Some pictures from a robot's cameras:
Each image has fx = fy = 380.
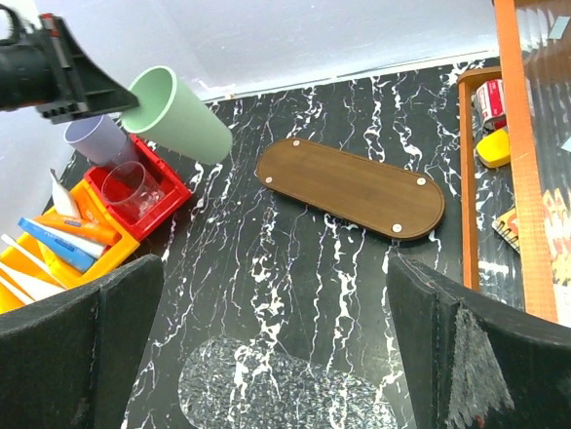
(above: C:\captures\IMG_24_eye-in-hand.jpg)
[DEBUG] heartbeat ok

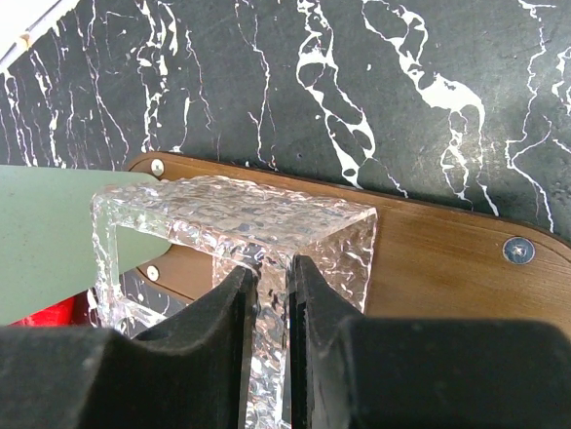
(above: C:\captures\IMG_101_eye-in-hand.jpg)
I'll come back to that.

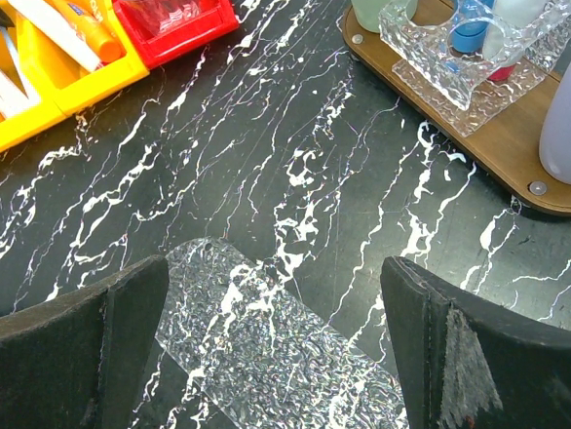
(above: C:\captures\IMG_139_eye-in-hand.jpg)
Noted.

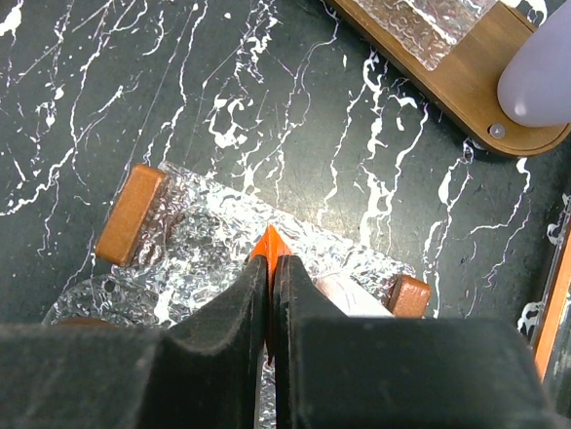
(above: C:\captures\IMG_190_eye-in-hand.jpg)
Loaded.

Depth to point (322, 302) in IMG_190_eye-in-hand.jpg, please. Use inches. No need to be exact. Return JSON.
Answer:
{"result_in": 4}
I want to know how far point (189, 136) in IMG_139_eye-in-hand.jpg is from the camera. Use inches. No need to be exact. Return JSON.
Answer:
{"result_in": 17}
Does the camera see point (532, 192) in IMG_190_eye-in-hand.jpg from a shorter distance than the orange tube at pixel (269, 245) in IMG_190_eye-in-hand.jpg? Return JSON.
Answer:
{"result": false}
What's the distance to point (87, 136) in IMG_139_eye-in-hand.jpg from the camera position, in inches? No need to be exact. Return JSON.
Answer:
{"result_in": 19}
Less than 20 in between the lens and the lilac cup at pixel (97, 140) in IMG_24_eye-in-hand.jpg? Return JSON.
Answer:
{"result": false}
